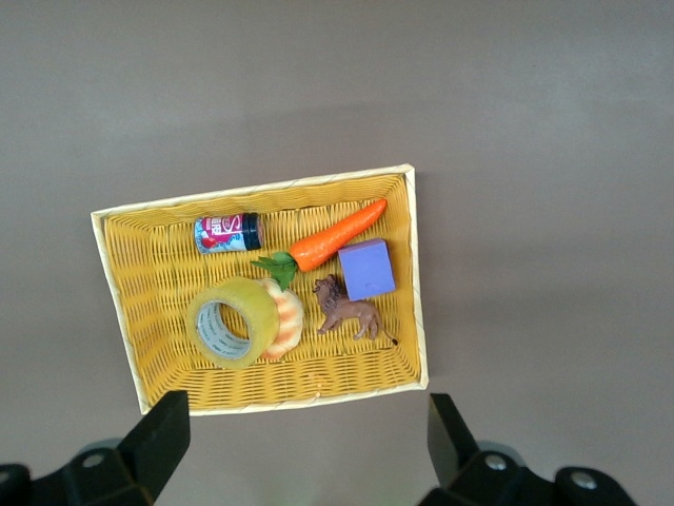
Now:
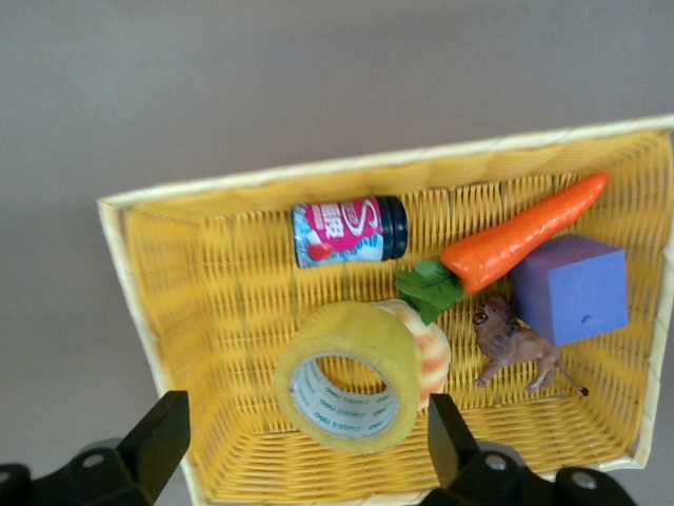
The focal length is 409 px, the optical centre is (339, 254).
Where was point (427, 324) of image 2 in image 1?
[282, 291]
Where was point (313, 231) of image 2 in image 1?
[204, 231]
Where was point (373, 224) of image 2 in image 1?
[237, 227]
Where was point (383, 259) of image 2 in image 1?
[248, 249]
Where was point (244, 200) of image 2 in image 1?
[170, 215]
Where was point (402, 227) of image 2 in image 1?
[255, 230]
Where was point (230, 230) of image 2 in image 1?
[167, 233]
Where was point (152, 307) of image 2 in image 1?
[117, 273]
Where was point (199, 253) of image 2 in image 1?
[150, 247]
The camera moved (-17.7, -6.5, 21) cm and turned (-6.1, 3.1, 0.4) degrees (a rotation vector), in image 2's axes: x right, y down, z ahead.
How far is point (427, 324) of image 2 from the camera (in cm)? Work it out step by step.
Match in image 1: (282, 291)
Lens distortion: small
Without the rotation = (282, 291) rotated by (6.1, -3.1, -0.4) degrees = (260, 248)
Disparity in x = 260 - 427 = -167 px
Pixels from centre = 260 - 339 = -79 px
Depth = (focal length * move right - pixels from centre * move ahead) / disparity = (409 * (-17.7) - (-79) * 21) / (-167) = (-7239.3 - (-1659)) / (-167) = -5580.3 / (-167) = 33.4 cm
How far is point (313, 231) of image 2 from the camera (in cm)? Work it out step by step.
Match in image 1: (204, 231)
Lens distortion: small
Without the rotation = (204, 231) rotated by (6.1, -3.1, -0.4) degrees = (177, 187)
Disparity in x = 177 - 313 = -136 px
Pixels from centre = 177 - 339 = -162 px
Depth = (focal length * move right - pixels from centre * move ahead) / disparity = (409 * (-17.7) - (-162) * 21) / (-136) = (-7239.3 - (-3402)) / (-136) = -3837.3 / (-136) = 28.2 cm
